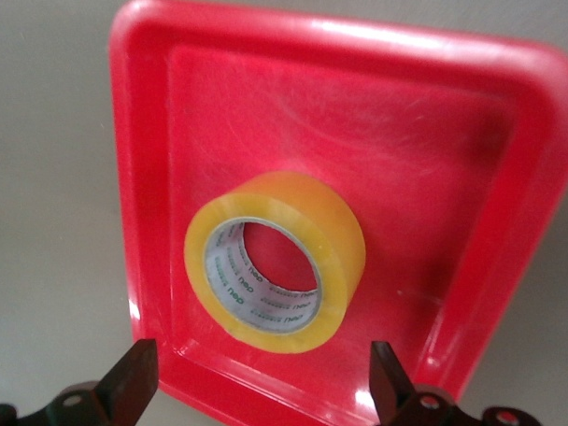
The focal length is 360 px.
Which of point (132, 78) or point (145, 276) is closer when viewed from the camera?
point (132, 78)

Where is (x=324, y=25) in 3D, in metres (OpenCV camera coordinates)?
(0.021, -0.095, 0.184)

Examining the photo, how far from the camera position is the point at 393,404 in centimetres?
11.4

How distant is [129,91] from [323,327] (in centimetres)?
19.7

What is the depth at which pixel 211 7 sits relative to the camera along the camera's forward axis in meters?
0.199

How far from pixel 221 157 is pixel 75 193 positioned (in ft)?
0.570

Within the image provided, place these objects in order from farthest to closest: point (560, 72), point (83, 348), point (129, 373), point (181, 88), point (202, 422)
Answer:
point (83, 348), point (202, 422), point (181, 88), point (560, 72), point (129, 373)

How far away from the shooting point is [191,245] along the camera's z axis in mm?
237

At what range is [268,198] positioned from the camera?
0.665 feet

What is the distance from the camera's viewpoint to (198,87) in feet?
0.818

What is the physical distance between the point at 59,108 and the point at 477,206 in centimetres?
33.3

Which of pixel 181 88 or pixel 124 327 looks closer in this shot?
pixel 181 88

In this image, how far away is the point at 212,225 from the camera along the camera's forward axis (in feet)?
0.734

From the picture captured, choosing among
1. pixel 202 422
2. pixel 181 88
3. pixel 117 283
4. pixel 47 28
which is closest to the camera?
pixel 181 88

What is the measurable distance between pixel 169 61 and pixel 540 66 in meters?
0.215

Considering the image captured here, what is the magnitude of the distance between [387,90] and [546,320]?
0.168m

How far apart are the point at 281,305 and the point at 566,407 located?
19.6cm

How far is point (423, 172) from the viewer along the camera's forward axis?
21.0 cm

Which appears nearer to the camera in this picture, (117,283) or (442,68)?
(442,68)

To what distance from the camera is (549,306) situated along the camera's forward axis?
0.208 metres

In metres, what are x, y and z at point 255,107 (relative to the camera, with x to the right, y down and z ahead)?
(-0.019, -0.069, 0.238)

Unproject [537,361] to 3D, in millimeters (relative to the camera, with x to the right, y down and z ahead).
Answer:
(161, 94, 222)

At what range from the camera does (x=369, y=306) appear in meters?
0.258
